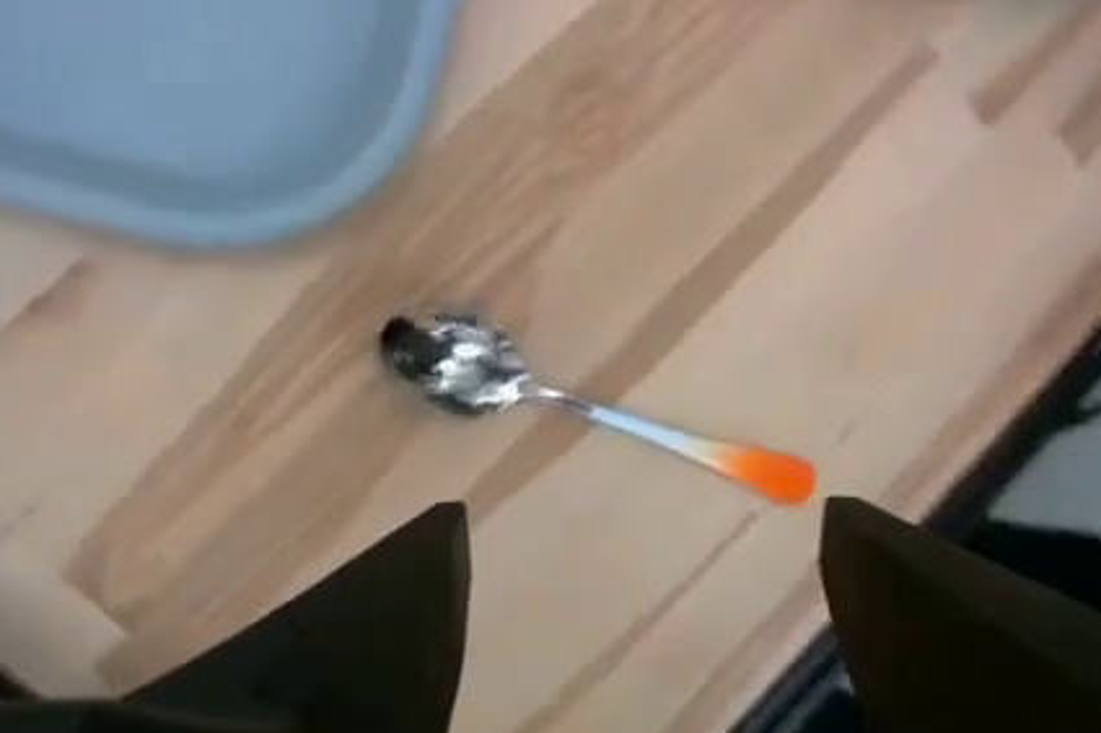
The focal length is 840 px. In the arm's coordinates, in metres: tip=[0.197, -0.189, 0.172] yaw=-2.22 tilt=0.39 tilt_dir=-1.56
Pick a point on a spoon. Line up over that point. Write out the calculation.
Spoon: at (586, 407)
Where the gripper would land: (439, 394)
Gap right in the picture ≈ 0.052 m
Gap up in the picture ≈ -0.008 m
Picture right, in the arm's axes = (cos(yaw), sin(yaw)) = (cos(-2.22), sin(-2.22)) = (-0.605, -0.797)
Picture up, in the arm's axes = (-sin(yaw), cos(yaw)) = (0.797, -0.605)
Move = gap right × picture right + gap up × picture up = 0.052 × (-0.605, -0.797) + (-0.008) × (0.797, -0.605) = (-0.038, -0.037) m
Goal = tip + move = (0.197, -0.189) + (-0.038, -0.037) = (0.159, -0.226) m
Length of the move = √((-0.038)² + (-0.037)²) = 0.053 m
Lined up before the move (within 0.02 m)? 0.053 ≥ 0.02, so no
